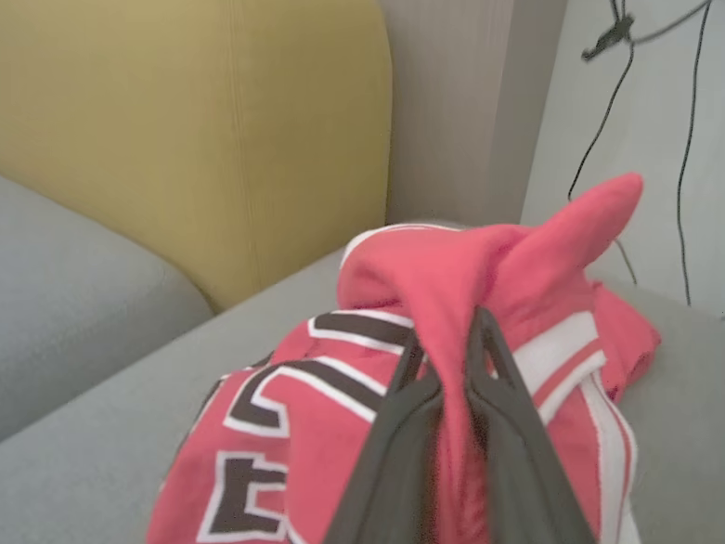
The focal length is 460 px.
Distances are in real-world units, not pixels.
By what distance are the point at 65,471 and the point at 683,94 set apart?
86.5 centimetres

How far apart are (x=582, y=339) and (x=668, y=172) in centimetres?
77.7

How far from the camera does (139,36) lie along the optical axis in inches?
21.09

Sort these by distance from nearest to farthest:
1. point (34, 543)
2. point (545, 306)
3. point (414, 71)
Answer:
1. point (545, 306)
2. point (34, 543)
3. point (414, 71)

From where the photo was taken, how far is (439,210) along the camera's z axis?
0.758m

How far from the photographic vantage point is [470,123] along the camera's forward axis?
66.4cm

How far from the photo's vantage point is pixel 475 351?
0.281ft

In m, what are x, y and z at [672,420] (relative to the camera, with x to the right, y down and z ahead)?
(0.253, 0.123, 0.329)

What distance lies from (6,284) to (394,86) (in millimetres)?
541

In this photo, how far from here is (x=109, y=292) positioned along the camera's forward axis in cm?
54.2

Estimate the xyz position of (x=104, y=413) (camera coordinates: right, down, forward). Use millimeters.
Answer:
(-181, 101, 356)

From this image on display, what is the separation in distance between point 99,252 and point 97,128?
0.546 ft

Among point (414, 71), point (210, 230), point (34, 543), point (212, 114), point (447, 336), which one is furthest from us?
point (414, 71)

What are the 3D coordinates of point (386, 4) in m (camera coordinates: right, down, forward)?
(0.036, -0.392, 0.670)

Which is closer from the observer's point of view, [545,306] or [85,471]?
[545,306]

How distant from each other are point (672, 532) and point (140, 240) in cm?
69.3

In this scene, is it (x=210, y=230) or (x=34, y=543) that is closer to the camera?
(x=34, y=543)

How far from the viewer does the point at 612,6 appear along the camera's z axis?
0.661 m

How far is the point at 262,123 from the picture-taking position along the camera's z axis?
20.87 inches

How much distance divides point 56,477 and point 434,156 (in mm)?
599

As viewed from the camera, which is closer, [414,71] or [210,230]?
[210,230]

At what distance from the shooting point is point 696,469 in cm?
29.3

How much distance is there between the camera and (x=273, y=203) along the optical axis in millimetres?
583
